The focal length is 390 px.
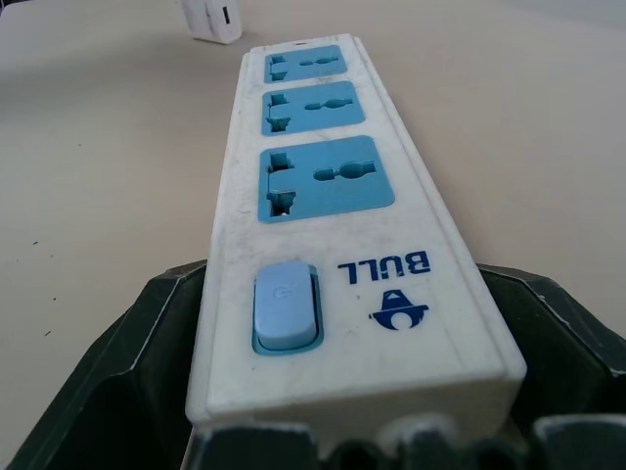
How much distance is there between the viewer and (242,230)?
0.274 feet

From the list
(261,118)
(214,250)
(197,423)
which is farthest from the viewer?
(261,118)

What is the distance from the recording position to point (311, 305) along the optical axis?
0.067 metres

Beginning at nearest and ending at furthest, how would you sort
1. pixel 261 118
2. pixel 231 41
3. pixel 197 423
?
pixel 197 423
pixel 261 118
pixel 231 41

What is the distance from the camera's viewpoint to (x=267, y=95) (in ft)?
0.437

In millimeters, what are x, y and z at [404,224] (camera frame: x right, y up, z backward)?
(20, 2, -80)

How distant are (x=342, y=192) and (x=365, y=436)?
0.050 metres

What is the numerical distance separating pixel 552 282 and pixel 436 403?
0.031 metres

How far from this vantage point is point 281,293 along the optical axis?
2.71 inches

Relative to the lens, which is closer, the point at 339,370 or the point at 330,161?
the point at 339,370

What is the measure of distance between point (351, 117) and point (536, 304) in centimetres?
7.5

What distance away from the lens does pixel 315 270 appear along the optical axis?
74 mm

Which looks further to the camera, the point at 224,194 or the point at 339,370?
the point at 224,194

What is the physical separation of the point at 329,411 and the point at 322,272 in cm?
2.4

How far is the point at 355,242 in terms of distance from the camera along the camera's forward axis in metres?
0.077

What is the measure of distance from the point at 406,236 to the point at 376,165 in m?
0.026

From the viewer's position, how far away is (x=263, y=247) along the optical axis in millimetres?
79

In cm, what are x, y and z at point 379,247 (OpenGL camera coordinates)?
(1.4, -0.2, -7.6)

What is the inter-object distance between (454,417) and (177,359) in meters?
0.047

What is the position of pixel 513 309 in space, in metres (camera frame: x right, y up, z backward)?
(0.037, -0.014, -0.069)

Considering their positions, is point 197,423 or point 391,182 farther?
point 391,182

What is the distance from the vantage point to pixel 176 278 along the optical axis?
7.5 cm

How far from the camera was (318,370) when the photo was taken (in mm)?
62
